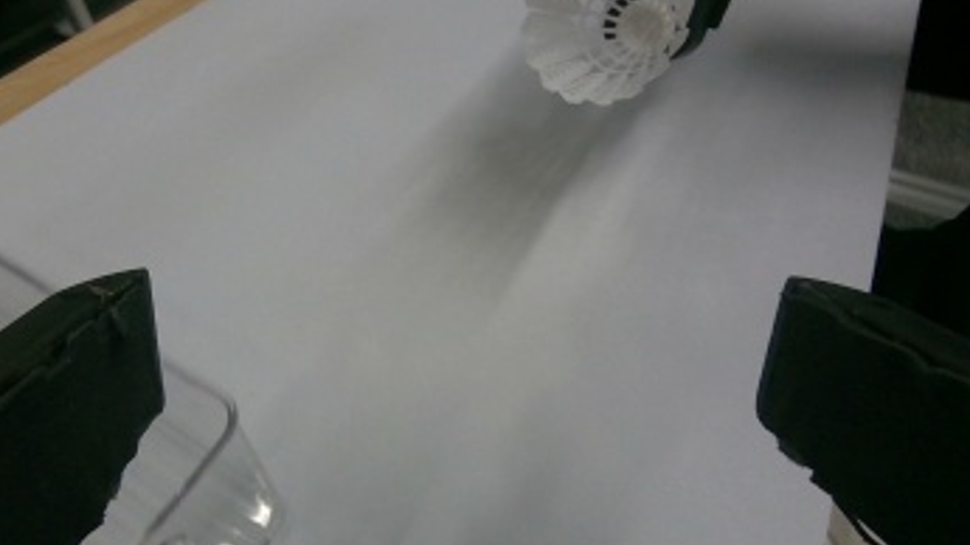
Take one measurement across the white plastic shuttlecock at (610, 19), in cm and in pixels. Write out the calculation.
Actual size ≈ 7.0 cm
Edge pixels: (527, 19), (687, 19)
Size in the image = 687 - 527 = 160 px
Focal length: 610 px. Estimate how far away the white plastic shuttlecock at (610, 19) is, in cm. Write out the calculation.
Depth = focal length · actual size / size in the image = 610 · 7.0 / 160 = 26.7 cm
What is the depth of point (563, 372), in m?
0.26
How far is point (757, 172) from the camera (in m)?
0.34
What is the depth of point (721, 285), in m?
0.29
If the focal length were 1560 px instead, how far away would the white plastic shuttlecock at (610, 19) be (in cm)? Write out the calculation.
Depth = focal length · actual size / size in the image = 1560 · 7.0 / 160 = 68.2 cm
